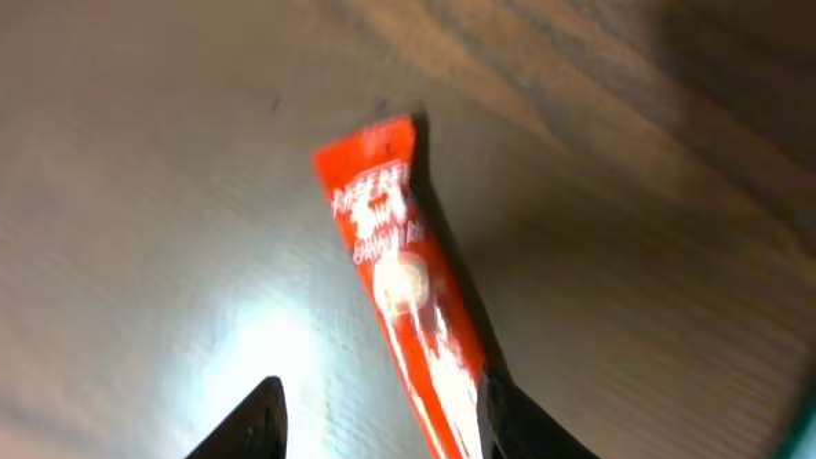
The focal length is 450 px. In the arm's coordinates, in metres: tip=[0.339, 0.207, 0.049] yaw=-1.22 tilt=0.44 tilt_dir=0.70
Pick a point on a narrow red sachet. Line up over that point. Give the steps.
Narrow red sachet: pixel (403, 303)
Going straight down, the gripper lands at: (395, 354)
Error right in the picture ≈ 0.003 m
Error up in the picture ≈ 0.017 m
Picture right, in the arm's axes = (cos(yaw), sin(yaw)) = (cos(-1.22), sin(-1.22)) = (0.344, -0.939)
Picture up, in the arm's axes = (-sin(yaw), cos(yaw)) = (0.939, 0.344)
Move = error right × picture right + error up × picture up = 0.003 × (0.344, -0.939) + 0.017 × (0.939, 0.344) = (0.017, 0.003) m
New position = tip + move = (0.339, 0.207) + (0.017, 0.003) = (0.356, 0.210) m
Distance to move = √(0.017² + 0.003²) = 0.017 m
Lined up before moving (within 0.02 m)? 0.017 < 0.02, so yes
